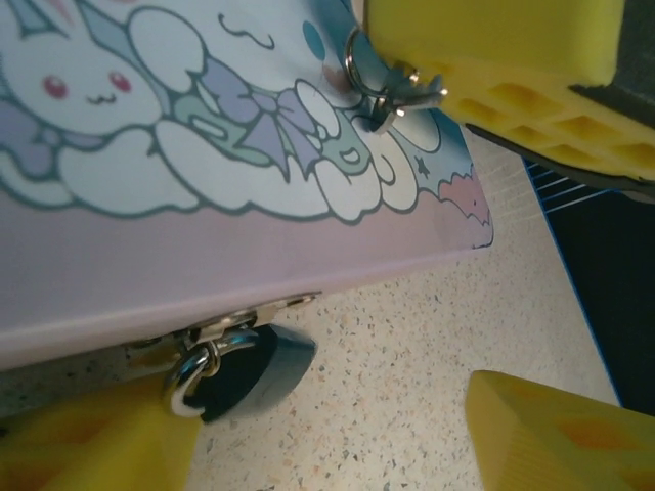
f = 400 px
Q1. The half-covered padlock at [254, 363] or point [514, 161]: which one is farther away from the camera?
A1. point [514, 161]

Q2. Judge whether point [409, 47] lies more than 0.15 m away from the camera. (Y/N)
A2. N.

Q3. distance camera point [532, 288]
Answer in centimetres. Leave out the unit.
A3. 38.8

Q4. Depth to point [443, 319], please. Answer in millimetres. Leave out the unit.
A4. 234

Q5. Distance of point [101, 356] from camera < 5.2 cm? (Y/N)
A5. N.

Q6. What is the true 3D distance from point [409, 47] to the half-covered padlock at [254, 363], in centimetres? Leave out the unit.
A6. 7.3

